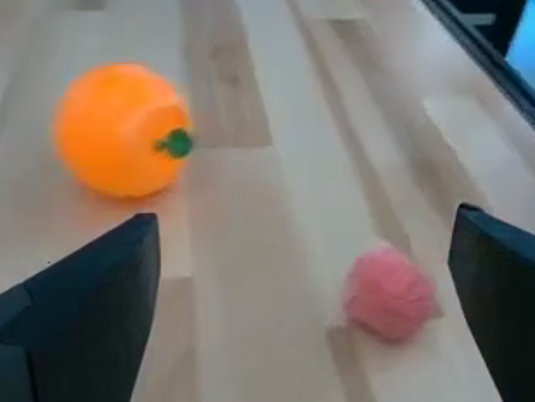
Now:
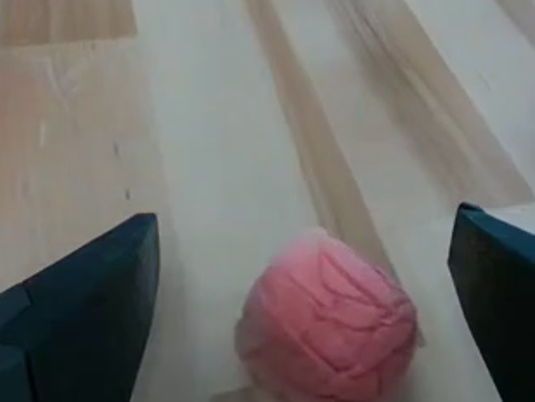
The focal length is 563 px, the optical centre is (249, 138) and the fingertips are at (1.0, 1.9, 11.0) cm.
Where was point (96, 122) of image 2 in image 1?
[253, 193]
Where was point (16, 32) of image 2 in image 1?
[203, 140]
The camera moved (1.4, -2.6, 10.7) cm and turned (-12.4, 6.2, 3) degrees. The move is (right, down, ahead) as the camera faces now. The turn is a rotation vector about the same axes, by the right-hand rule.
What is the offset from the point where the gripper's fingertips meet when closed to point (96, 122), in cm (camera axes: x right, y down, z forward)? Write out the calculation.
Same point in image 1: (253, 193)
Lens distortion: small
Without the rotation = (253, 193) rotated by (12.4, -6.2, -3) degrees = (191, 72)
Parallax in x = 191 − 96 = 95 px
Pixels from centre = 191 − 249 = -58 px
Depth = (focal length × move right − pixels from centre × move ahead) / parallax = (563 × 1.4 − (-58) × 10.7) / 95 = (788.2 − (-620.6)) / 95 = 1408.8 / 95 = 14.8 cm
Right of the camera = (x − centre x) × depth / focal length = (96 − 249) × 14.8 / 563 = -4.0 cm
Down from the camera = (y − centre y) × depth / focal length = (122 − 138) × 14.8 / 563 = -0.4 cm
From the fingertips = (right, down, depth) − fingertips = (-4.0, -0.4, 14.8) − (1.0, 1.9, 11.0) = (-5.0, -2.3, 3.8) cm
Would the fingertips close on that exact spot? no
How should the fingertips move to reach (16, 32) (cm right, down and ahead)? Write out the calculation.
Same point in image 1: (203, 140)
Lens distortion: small
Without the rotation = (203, 140) rotated by (12.4, -6.2, -3) degrees = (136, 20)
Parallax in x = 136 − 16 = 120 px
Pixels from centre = 136 − 249 = -113 px
Depth = (focal length × move right − pixels from centre × move ahead) / parallax = (563 × 1.4 − (-113) × 10.7) / 120 = (788.2 − (-1209.1)) / 120 = 1997.3 / 120 = 16.6 cm
Right of the camera = (x − centre x) × depth / focal length = (16 − 249) × 16.6 / 563 = -6.9 cm
Down from the camera = (y − centre y) × depth / focal length = (32 − 138) × 16.6 / 563 = -3.1 cm
From the fingertips = (right, down, depth) − fingertips = (-6.9, -3.1, 16.6) − (1.0, 1.9, 11.0) = (-7.9, -5.0, 5.6) cm
Would the fingertips close on that exact spot? no
